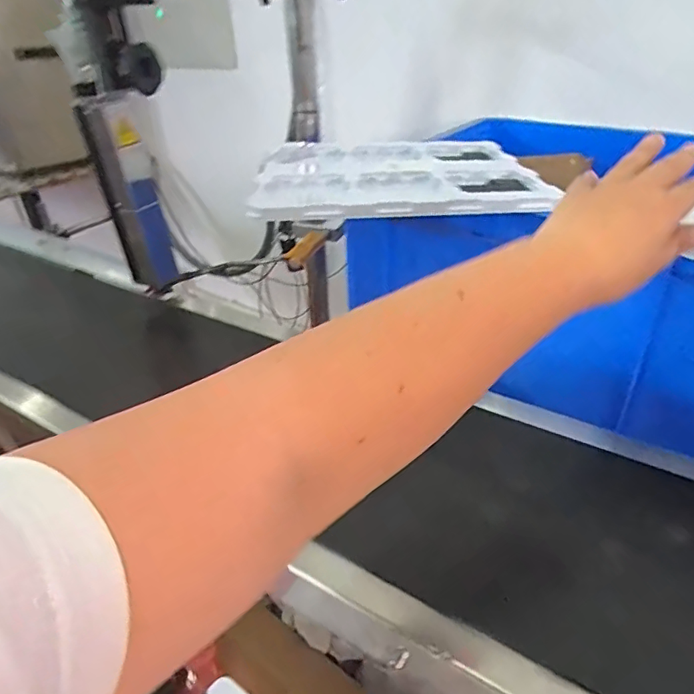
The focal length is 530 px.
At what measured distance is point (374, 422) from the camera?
0.209 m

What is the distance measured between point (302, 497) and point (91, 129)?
1.781 ft

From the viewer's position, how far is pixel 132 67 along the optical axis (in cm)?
49.7

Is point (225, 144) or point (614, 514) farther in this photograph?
point (225, 144)

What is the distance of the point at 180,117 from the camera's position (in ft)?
4.609

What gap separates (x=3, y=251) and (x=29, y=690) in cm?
88.6

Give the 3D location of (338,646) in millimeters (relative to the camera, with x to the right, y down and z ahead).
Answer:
(-12, 416, 739)

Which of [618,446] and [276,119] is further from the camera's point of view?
[276,119]

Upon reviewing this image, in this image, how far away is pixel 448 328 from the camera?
242 millimetres

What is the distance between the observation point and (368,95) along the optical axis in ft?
3.366

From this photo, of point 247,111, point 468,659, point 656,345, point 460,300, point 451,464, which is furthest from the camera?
point 247,111

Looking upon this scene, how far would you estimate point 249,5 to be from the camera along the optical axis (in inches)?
45.91

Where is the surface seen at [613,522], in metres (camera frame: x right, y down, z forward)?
(0.189, 0.124, 0.378)

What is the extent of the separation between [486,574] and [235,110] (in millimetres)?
1449

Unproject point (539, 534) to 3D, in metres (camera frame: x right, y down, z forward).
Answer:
(0.137, 0.133, 0.378)

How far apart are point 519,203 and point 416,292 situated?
12.19 inches

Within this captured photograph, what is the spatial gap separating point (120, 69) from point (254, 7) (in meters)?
0.848

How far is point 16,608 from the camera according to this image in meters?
0.129

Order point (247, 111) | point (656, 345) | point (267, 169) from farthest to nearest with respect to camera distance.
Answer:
point (247, 111)
point (267, 169)
point (656, 345)

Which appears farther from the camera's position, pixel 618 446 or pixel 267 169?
pixel 267 169

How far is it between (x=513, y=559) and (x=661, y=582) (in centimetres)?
9.0

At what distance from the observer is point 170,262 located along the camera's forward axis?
2.269 ft

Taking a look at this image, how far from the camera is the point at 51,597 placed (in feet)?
0.441
